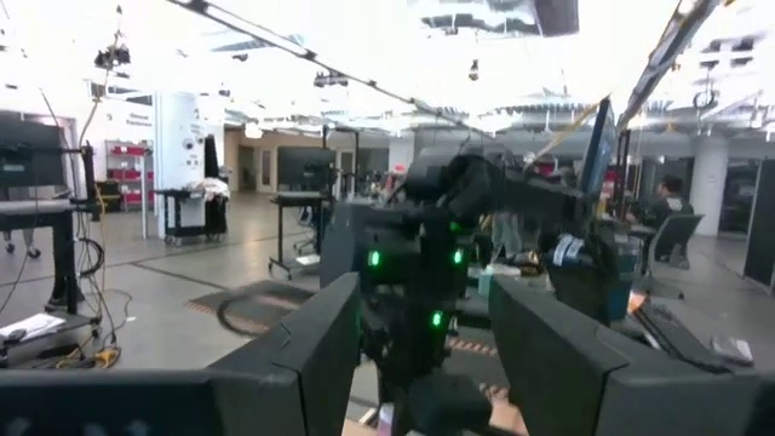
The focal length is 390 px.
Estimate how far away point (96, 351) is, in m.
2.529
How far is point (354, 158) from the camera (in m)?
5.495
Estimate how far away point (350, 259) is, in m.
0.281
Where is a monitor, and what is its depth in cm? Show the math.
Position in the image: (30, 139)
Edge pixels: (33, 122), (33, 185)
Size in pixels = 185 − 122 = 63 px
Physical size ≈ 39.5 cm
Distance = focal length × physical size / size in pixels = 390 × 39.5 / 63 = 244.5 cm
